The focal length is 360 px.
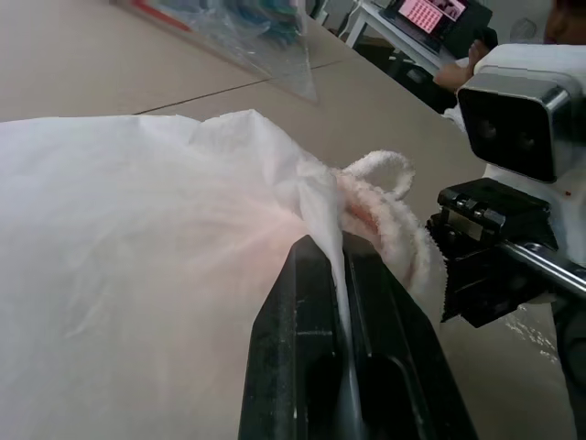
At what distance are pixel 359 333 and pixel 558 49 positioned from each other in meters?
0.13

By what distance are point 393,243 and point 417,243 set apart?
1.6cm

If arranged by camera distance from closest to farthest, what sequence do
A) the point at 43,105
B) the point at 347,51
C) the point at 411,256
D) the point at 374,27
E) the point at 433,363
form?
the point at 433,363, the point at 411,256, the point at 43,105, the point at 347,51, the point at 374,27

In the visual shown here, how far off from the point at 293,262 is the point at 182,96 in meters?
0.28

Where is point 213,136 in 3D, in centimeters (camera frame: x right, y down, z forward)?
(-3.5, -3.7, 15.7)

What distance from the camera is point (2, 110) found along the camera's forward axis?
203 millimetres

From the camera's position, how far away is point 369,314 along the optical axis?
0.06 m

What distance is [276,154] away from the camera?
129 mm

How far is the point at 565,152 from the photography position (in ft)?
0.41

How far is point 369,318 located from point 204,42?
404 mm

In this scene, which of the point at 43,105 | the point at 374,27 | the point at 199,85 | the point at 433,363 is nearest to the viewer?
the point at 433,363

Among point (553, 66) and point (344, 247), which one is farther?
point (553, 66)

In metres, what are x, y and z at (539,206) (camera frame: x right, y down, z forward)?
(0.097, -0.006, 0.140)

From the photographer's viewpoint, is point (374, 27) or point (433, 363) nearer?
point (433, 363)

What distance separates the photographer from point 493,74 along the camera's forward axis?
0.13 metres

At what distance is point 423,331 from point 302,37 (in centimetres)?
55.5

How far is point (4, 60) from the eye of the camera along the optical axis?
235 millimetres

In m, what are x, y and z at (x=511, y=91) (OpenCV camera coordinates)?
(0.075, -0.045, 0.122)

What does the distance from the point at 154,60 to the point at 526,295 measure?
1.096ft

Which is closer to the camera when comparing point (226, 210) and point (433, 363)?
point (433, 363)

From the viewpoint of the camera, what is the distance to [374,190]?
11.4 centimetres

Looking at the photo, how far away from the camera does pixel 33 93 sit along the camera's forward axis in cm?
22.7

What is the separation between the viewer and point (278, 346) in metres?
0.06
